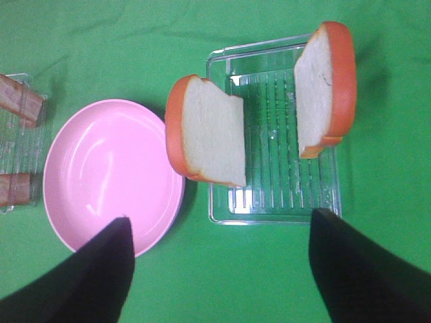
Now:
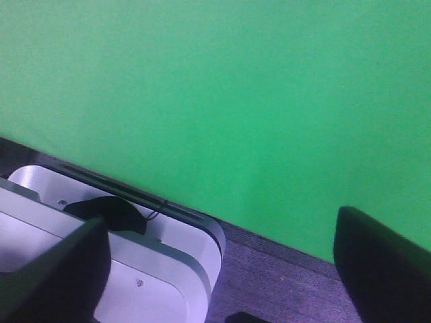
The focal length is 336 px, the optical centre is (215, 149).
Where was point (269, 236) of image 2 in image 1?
out of view
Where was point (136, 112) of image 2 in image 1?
out of view
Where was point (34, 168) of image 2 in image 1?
out of view
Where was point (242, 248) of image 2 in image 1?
out of view
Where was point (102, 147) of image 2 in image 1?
out of view
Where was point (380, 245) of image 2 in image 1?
on the gripper
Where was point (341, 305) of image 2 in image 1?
out of view
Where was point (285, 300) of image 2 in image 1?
out of view
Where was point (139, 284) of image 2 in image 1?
out of view
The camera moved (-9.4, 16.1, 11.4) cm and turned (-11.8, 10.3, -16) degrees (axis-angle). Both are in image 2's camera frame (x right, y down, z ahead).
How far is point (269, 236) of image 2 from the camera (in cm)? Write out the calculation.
In image 1: out of view, so can't triangulate
Depth ≈ 29.1 cm
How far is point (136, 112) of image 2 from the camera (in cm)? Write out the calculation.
In image 1: out of view, so can't triangulate
Depth ≈ 30.7 cm
